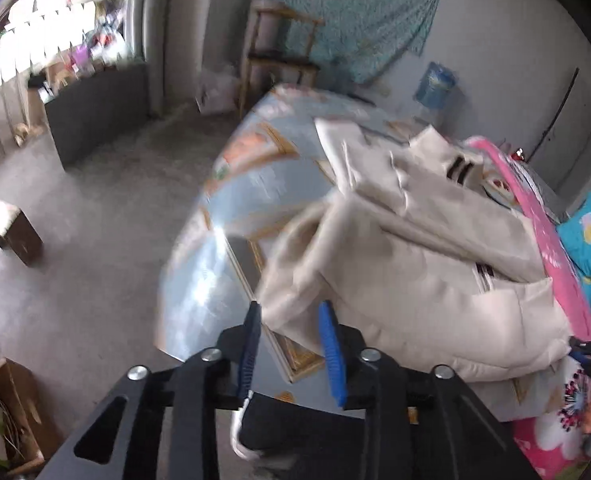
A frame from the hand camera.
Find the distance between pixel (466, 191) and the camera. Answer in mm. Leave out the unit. 335
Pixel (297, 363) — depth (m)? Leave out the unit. 0.148
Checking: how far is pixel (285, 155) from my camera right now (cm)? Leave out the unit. 29.2
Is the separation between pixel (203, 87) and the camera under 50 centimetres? No.
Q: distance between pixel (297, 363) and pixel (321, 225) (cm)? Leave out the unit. 10.4
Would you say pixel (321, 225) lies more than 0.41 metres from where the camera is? No.
